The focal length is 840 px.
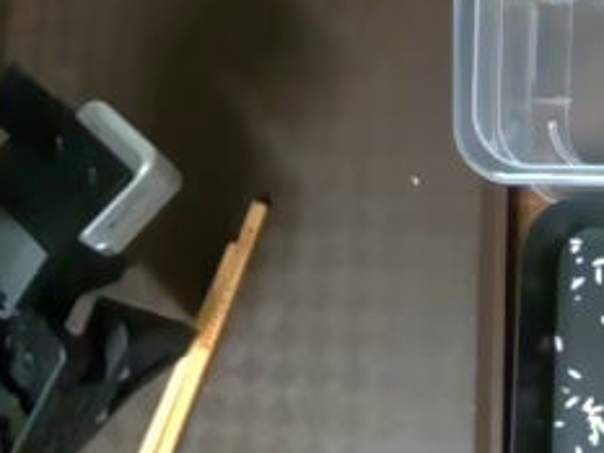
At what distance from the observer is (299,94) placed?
0.403m

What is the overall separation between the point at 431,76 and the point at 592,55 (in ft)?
0.237

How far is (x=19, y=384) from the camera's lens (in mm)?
314

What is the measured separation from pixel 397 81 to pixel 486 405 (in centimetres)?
14.8

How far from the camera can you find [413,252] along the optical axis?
0.373m

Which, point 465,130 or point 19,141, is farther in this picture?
point 19,141

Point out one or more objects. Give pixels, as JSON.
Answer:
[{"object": "clear tub", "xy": [514, 3]}]

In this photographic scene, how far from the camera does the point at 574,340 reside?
34.3 cm

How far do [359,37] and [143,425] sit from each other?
212 mm

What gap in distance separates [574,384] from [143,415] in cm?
20.5

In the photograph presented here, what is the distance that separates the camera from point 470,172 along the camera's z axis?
0.364 meters

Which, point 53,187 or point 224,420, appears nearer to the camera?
point 53,187

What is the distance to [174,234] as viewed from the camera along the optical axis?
0.426 m

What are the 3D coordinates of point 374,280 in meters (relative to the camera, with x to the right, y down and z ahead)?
(0.034, 0.024, 0.380)

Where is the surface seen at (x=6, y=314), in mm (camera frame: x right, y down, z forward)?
(-100, 29, 306)

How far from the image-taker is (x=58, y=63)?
463 mm

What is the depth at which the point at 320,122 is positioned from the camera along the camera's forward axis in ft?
1.304
